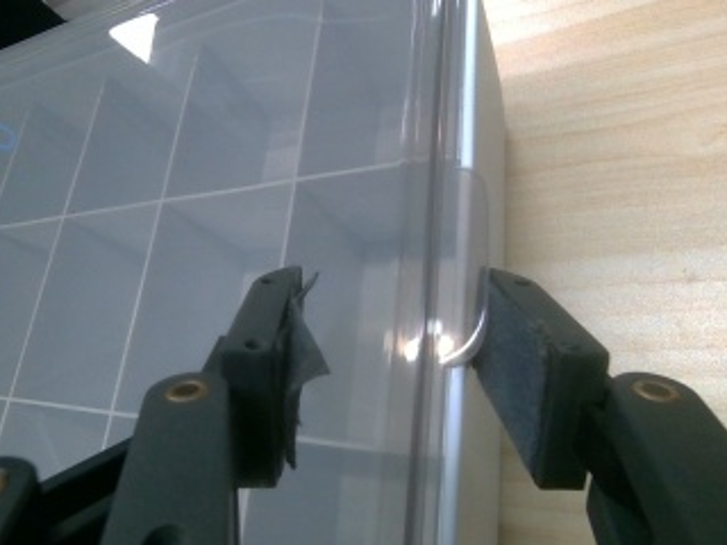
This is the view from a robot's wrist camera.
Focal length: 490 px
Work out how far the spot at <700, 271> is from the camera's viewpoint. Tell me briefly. The spot at <700, 271> sits 16.1 cm from the camera.
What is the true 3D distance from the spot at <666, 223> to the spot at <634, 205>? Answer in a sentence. As the crow flies, the spot at <666, 223> to the spot at <634, 205> is 1.2 cm.
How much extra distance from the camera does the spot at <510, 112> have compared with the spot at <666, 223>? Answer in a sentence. Along the optical axis, the spot at <510, 112> is offset behind the spot at <666, 223> by 3.2 cm.
